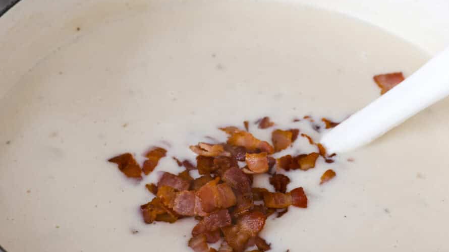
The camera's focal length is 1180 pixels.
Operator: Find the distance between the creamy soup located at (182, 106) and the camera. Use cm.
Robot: 61.5
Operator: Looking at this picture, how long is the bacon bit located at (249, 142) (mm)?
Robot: 22
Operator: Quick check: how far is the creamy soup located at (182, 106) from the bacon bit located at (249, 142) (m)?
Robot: 0.052
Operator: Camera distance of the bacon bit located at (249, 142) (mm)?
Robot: 582
